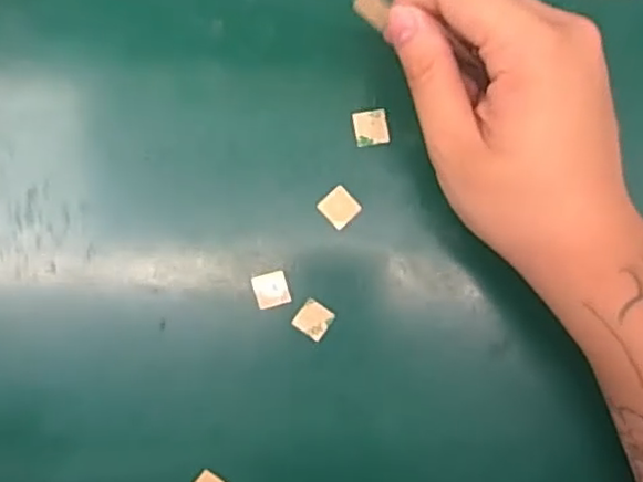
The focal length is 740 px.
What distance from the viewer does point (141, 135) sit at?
0.354 m

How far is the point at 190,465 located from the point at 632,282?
0.215 meters

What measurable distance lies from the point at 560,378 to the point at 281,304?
0.142m

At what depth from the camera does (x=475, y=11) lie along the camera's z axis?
0.906ft

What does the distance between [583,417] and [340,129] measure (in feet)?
0.600

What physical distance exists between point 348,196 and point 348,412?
0.340 feet

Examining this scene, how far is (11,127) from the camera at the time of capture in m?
0.350

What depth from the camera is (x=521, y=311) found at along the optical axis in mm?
353

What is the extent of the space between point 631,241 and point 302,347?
15.5 centimetres

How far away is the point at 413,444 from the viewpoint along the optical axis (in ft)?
1.157

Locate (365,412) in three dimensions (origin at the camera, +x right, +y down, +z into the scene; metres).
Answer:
(0.021, 0.084, 0.352)

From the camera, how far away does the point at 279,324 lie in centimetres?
35.0

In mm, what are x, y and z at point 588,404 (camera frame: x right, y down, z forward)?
(132, 80, 348)

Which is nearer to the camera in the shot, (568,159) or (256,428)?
(568,159)

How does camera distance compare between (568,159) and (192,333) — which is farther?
(192,333)

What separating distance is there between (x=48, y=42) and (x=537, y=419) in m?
0.284

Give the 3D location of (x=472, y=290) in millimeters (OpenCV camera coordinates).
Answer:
(73, 24, 353)

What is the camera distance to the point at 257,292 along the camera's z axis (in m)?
0.350

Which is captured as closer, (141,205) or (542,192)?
(542,192)

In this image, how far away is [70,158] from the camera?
0.351 m

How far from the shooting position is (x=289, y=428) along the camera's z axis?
1.143ft
